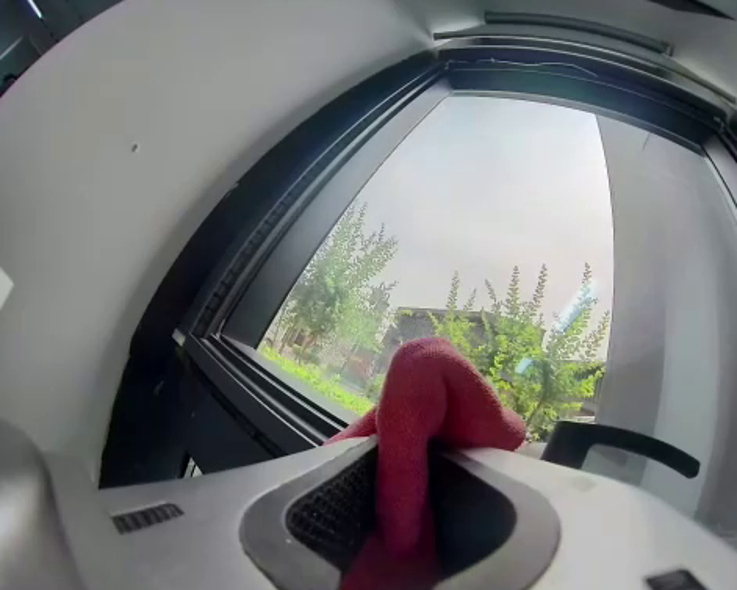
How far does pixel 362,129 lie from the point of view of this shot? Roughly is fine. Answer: Approximately 0.32 m
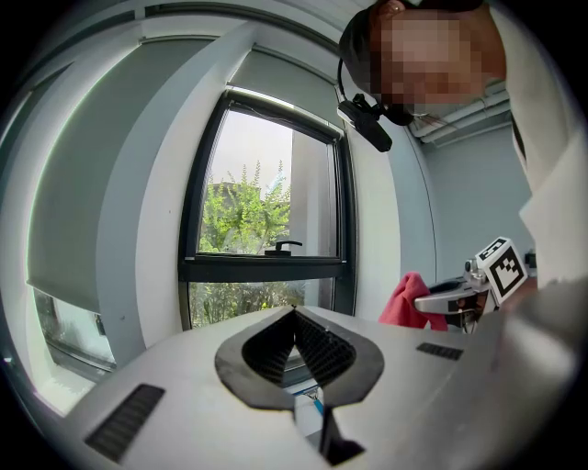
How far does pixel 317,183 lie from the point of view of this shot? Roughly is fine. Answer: Approximately 0.81 m
